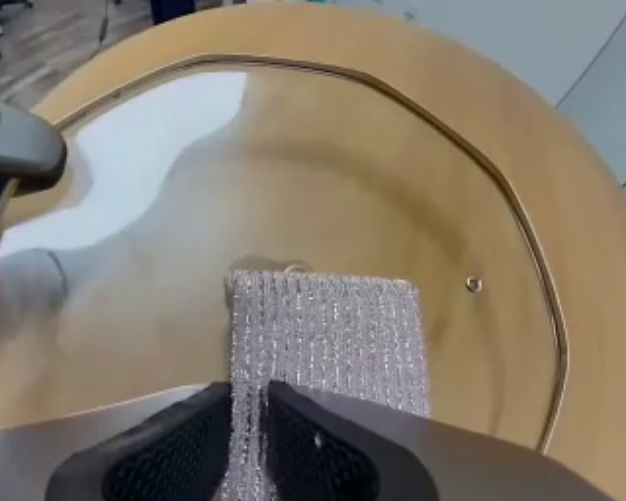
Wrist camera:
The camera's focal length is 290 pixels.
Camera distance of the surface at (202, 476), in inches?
3.1 inches
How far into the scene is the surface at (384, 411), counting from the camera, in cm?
8.7 centimeters
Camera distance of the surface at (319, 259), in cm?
19.9 centimeters
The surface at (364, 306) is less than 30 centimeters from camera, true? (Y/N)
Y
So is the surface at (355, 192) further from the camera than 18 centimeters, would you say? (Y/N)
Y
